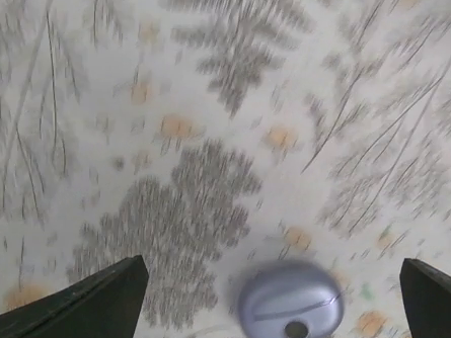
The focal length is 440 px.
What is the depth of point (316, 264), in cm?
27.2
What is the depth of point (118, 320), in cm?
12.4
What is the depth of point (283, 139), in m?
0.251
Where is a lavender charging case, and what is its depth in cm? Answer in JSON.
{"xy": [292, 303], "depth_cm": 24.8}
